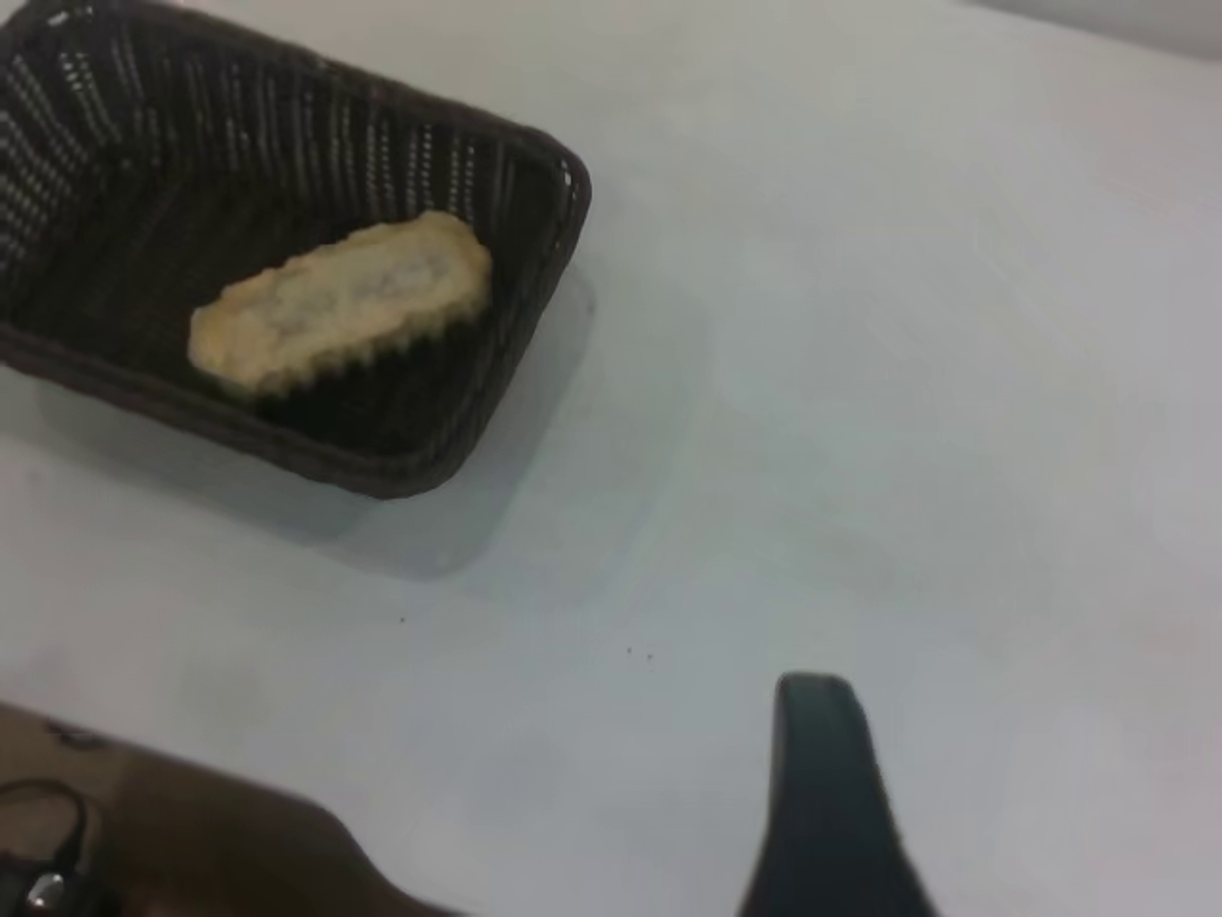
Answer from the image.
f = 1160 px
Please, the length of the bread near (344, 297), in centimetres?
The actual length of the bread near (344, 297) is close to 14.6 cm.

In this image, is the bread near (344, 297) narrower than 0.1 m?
Yes.

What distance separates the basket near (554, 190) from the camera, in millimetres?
The camera is separated from the basket near (554, 190) by 528 mm.

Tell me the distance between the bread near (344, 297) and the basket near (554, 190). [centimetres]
distance from the bread near (344, 297) to the basket near (554, 190) is roughly 10.8 cm

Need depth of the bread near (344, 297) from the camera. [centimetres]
The distance between the lens and the bread near (344, 297) is 53.6 cm.

